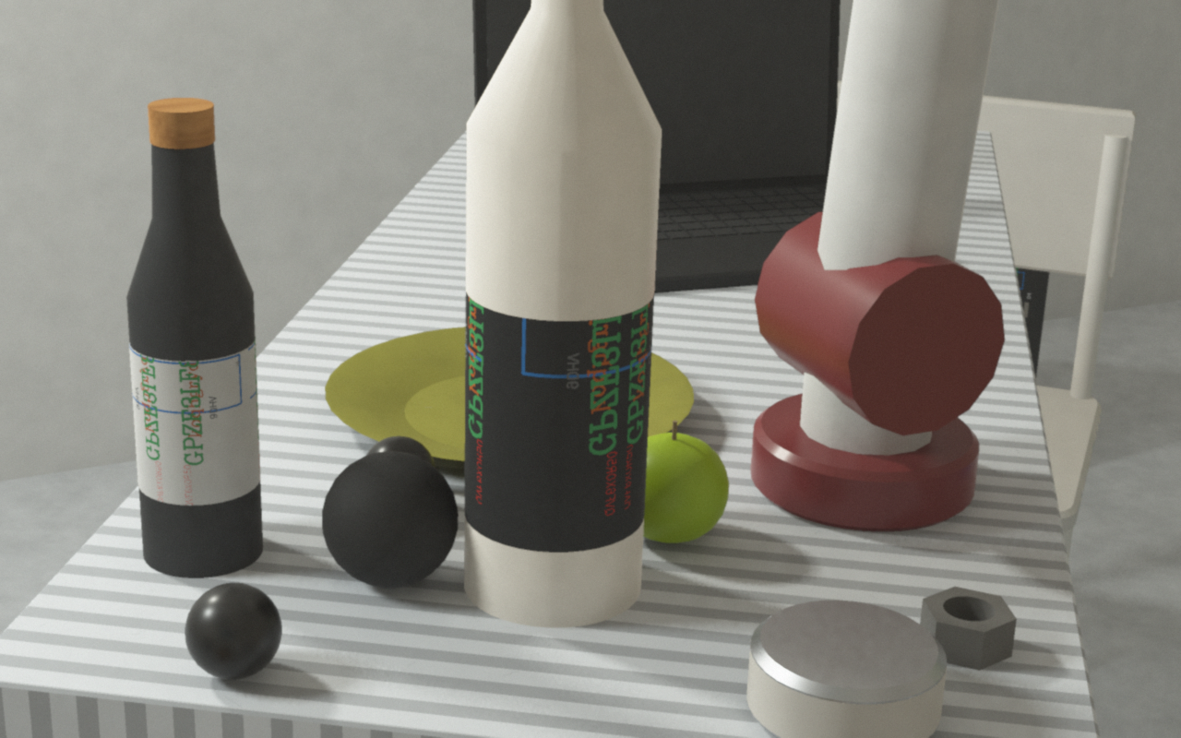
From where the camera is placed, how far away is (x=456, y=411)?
1114 mm

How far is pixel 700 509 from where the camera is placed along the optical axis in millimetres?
942

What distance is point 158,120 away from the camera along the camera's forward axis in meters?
0.850

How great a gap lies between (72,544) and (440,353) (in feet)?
6.535

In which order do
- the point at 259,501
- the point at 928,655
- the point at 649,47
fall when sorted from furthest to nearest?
the point at 649,47, the point at 259,501, the point at 928,655

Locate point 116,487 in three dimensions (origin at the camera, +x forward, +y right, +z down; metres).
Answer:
(3.211, -0.820, 0.205)

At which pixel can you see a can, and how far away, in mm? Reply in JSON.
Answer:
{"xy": [845, 672], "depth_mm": 782}

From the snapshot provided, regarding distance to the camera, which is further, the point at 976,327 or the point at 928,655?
the point at 976,327

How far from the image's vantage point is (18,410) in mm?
3192

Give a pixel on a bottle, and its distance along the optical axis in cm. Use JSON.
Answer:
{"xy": [193, 363], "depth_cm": 87.5}

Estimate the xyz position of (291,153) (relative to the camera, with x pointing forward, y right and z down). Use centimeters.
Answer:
(324.9, -52.5, -37.7)

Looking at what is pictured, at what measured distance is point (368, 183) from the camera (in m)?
3.333

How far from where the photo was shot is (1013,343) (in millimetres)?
1267

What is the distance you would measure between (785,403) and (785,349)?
5.5cm

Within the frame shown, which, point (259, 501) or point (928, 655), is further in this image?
point (259, 501)

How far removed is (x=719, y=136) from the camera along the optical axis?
1.546m

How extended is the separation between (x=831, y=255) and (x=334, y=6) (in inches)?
92.76

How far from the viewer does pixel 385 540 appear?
0.876 metres

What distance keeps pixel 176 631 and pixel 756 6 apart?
0.850 m
